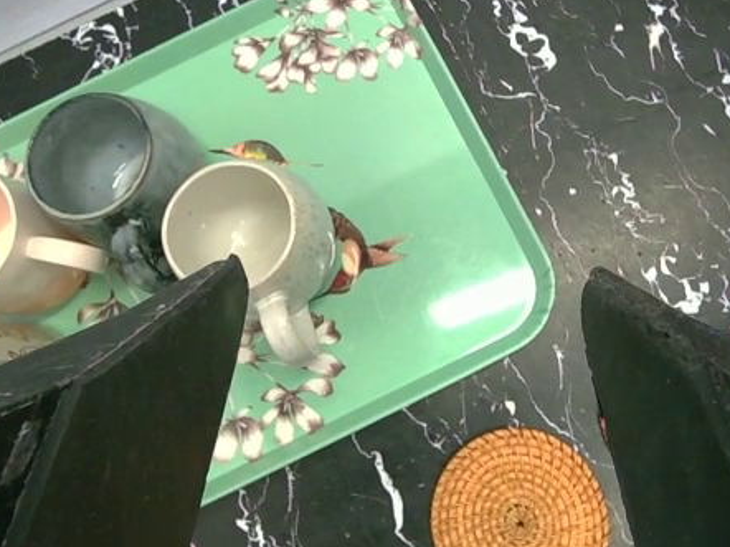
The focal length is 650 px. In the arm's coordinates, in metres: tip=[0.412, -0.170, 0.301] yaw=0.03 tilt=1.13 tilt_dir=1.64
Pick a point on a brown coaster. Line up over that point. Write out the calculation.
Brown coaster: pixel (519, 501)
Where the gripper would land: (450, 335)
Offset right in the image ≈ 0.042 m
Offset up in the image ≈ -0.099 m
Image right, in the arm's axes = (cos(yaw), sin(yaw)) = (cos(0.03), sin(0.03)) = (1.000, 0.030)
Image up, in the arm's axes = (-sin(yaw), cos(yaw)) = (-0.030, 1.000)
Move = offset right × image right + offset up × image up = 0.042 × (1.000, 0.030) + (-0.099) × (-0.030, 1.000) = (0.045, -0.098) m
Target = tip + move = (0.412, -0.170) + (0.045, -0.098) = (0.457, -0.268) m
Distance to move = √(0.045² + (-0.098)²) = 0.108 m
Already lined up (within 0.02 m)? 0.108 ≥ 0.02, so no
